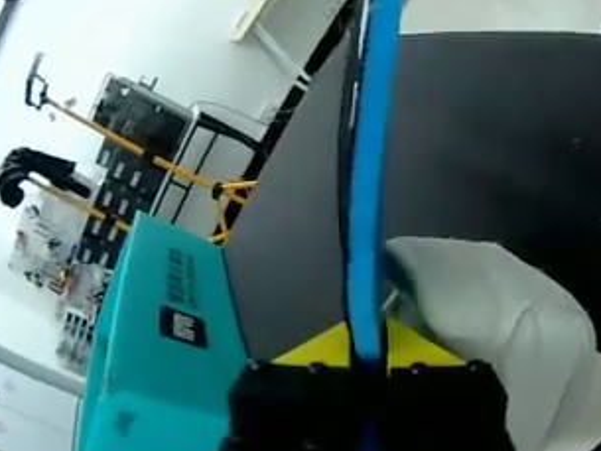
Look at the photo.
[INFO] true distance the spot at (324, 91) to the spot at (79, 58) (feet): 9.1
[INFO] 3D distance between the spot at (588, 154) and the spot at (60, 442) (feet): 12.4
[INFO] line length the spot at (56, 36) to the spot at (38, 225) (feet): 5.1
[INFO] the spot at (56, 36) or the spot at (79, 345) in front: spot at (56, 36)
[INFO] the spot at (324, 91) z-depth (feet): 1.9
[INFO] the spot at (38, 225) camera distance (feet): 10.1
